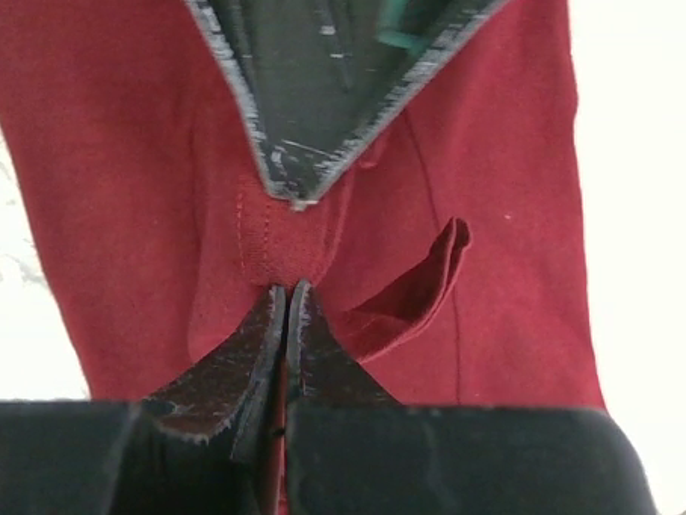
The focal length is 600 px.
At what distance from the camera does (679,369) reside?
0.401 m

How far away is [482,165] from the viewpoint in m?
0.288

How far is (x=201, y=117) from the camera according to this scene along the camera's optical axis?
0.739 feet

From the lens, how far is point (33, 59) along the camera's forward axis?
0.203 metres

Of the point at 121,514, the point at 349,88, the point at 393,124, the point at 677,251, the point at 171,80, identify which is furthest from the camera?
the point at 677,251

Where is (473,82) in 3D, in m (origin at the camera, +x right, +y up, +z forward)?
(0.059, 0.080, 0.269)

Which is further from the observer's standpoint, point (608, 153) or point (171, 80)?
point (608, 153)

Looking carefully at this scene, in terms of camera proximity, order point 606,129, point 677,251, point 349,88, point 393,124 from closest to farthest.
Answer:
point 349,88 → point 393,124 → point 606,129 → point 677,251

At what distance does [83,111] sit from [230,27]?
129 millimetres

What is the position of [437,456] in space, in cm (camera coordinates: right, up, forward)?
(0.5, -1.1, 3.3)

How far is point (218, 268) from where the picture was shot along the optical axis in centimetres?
16.3

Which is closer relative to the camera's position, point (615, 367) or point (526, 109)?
point (526, 109)

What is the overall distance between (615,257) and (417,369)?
140 mm

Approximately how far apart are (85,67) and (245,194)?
4.11 inches

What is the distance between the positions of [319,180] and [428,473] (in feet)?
0.348

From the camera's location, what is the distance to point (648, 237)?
35.8cm

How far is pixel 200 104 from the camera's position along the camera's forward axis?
0.735 ft

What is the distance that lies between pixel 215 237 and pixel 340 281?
119 millimetres

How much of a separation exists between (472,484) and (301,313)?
92 mm

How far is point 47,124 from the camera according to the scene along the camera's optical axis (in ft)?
0.690

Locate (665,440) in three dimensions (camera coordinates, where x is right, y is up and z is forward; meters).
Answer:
(0.217, -0.123, 0.415)

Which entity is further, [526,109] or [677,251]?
[677,251]

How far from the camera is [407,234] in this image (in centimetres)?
28.2
